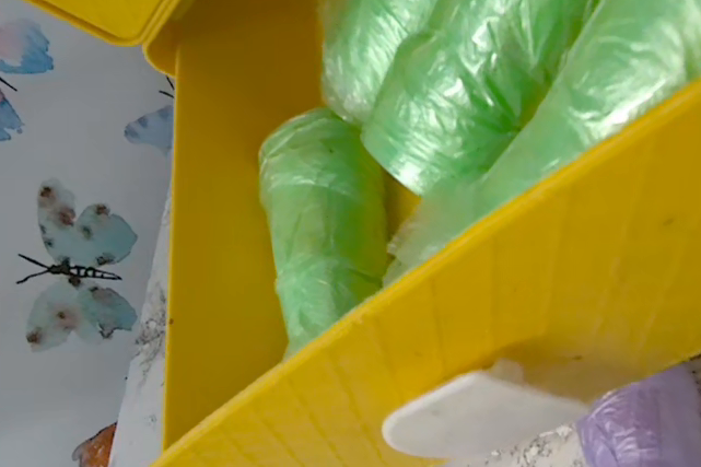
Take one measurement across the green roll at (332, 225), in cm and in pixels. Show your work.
Real span ≈ 3.3 cm
Edge pixels: (272, 236), (385, 217)
Apparent span = √((385 − 272)² + (236 − 217)²) = 115 px
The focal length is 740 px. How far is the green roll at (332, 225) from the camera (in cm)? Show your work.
Distance from the camera = focal length × real span / apparent span = 740 × 3.3 / 115 = 21.2 cm
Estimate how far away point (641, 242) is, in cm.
10.9
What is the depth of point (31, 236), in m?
0.676
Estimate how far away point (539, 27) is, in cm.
16.7
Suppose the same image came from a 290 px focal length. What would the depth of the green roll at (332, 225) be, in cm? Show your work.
Distance from the camera = focal length × real span / apparent span = 290 × 3.3 / 115 = 8.3 cm
